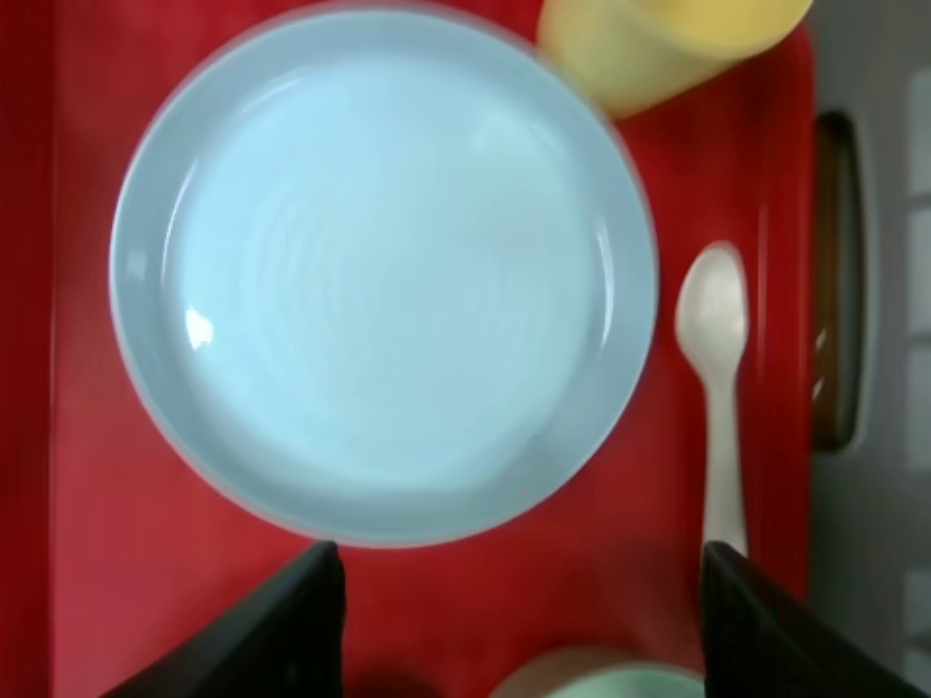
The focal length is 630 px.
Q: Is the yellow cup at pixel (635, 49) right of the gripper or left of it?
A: Right.
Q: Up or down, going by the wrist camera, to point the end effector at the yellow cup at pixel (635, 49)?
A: Up.
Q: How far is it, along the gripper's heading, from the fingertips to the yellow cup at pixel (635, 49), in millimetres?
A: 140 mm.
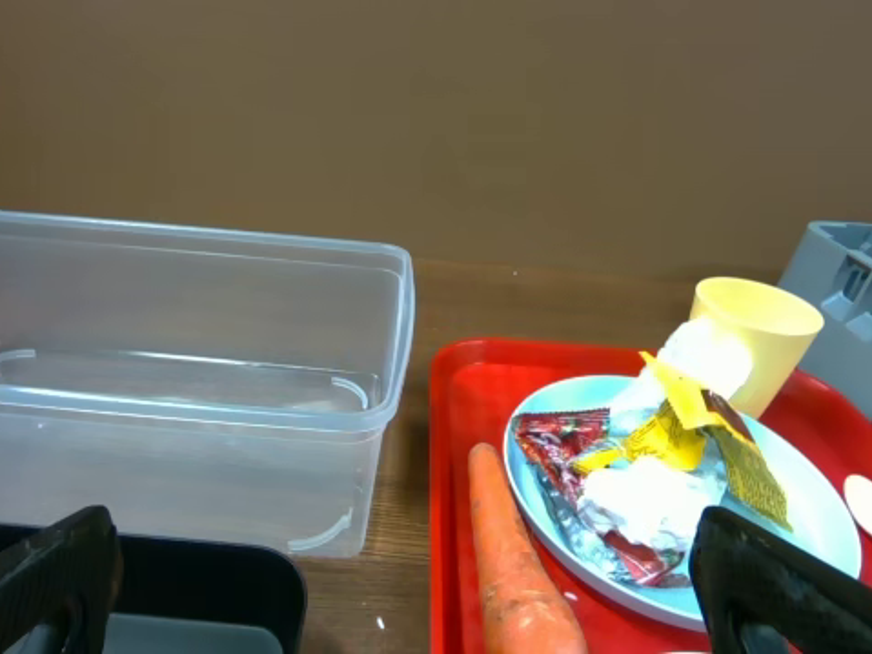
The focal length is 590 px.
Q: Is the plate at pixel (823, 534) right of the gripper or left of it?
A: Right.
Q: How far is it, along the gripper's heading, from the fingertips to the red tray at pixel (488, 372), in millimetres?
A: 310 mm.
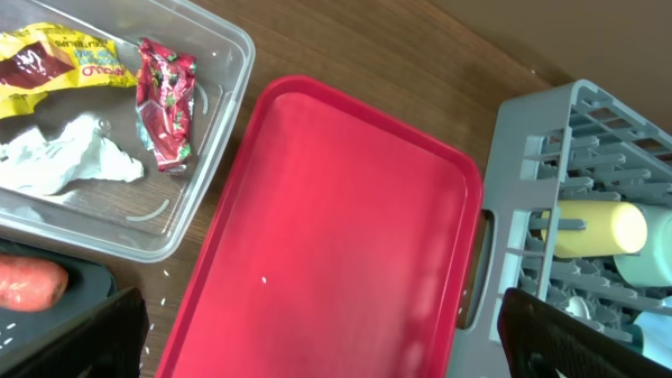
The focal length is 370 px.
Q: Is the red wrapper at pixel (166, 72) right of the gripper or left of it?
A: Left.
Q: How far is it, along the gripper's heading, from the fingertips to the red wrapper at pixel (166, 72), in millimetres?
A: 269 mm.
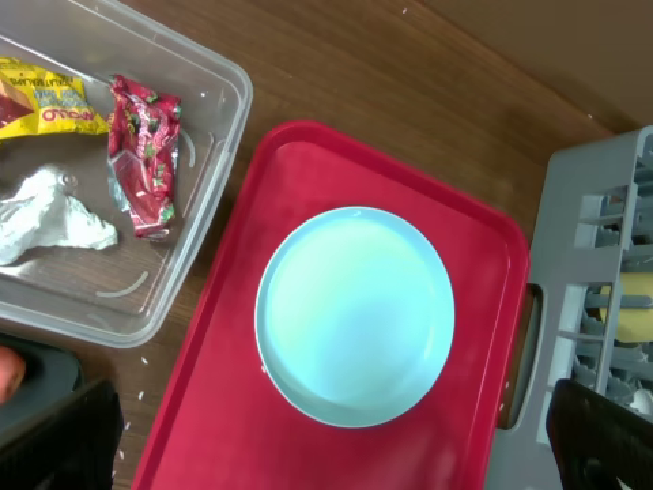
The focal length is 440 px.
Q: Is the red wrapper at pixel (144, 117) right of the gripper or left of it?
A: Left.
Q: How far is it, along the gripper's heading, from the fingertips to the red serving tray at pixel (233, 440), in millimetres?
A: 171 mm.
